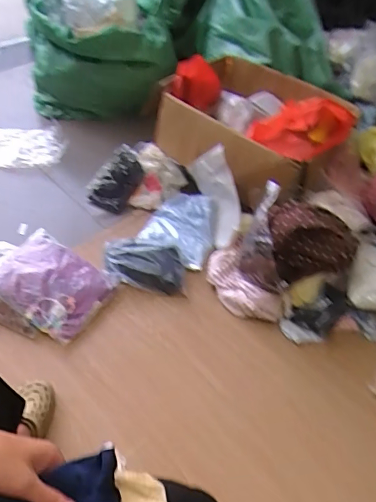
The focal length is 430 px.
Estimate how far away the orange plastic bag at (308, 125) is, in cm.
125.7
